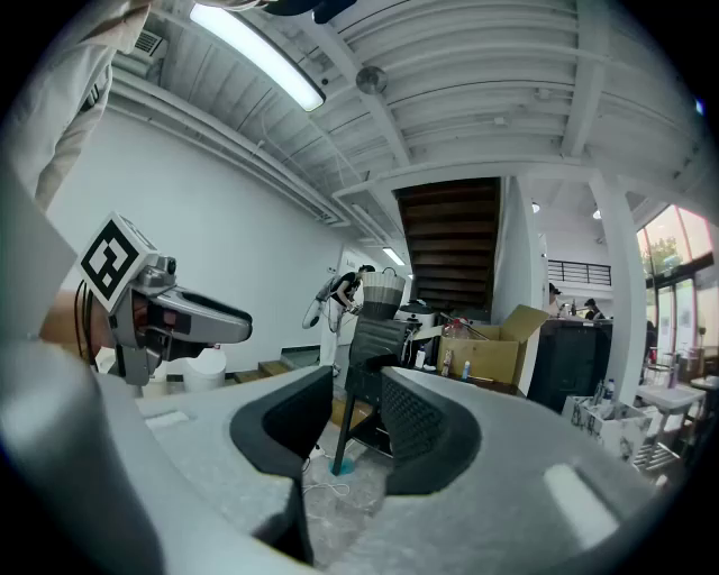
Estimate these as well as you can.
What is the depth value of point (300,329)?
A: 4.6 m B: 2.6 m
B
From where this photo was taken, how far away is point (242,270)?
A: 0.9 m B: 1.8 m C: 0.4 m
B
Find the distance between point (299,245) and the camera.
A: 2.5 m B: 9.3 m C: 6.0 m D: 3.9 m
A
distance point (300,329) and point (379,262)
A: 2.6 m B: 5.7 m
A
